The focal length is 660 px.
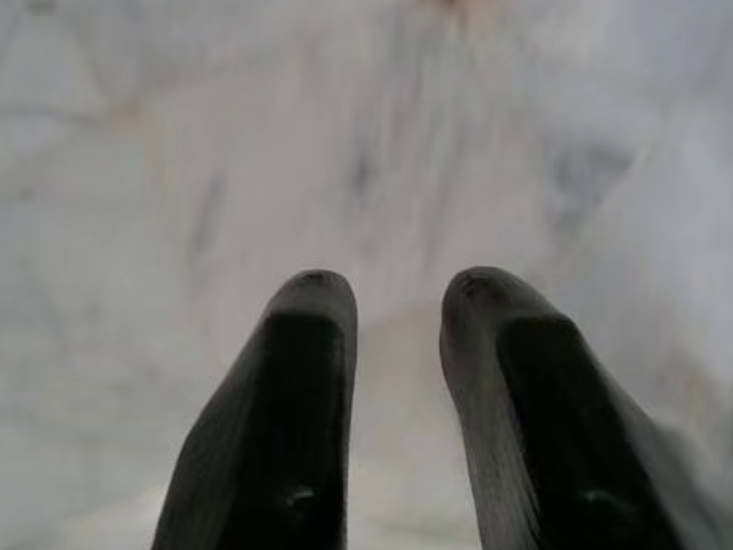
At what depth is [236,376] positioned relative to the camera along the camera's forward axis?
0.07 metres

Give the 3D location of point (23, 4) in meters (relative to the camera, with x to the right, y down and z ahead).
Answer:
(-0.442, -0.350, 0.809)

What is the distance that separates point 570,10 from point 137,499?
71.3 cm

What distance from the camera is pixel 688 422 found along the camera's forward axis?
0.65 meters

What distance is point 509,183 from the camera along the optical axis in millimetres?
671

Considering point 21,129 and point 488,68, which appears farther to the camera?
point 21,129

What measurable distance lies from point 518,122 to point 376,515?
42.9 cm

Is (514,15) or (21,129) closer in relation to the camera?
(514,15)

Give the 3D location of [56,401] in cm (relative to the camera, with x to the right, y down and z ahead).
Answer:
(-36.7, 15.0, 76.8)

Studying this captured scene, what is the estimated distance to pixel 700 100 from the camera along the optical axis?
657mm

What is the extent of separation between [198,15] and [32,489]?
602 millimetres

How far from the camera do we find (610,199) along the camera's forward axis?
0.66 meters

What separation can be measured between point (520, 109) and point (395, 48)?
5.91 inches

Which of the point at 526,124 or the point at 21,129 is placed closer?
the point at 526,124

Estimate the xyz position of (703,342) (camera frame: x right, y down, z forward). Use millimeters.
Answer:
(333, 66, 649)

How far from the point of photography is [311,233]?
27.24 inches

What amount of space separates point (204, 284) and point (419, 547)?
35.3 centimetres

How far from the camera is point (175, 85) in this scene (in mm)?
766

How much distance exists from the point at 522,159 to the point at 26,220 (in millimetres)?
600

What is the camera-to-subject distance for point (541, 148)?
26.36 inches

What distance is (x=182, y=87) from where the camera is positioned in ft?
2.50
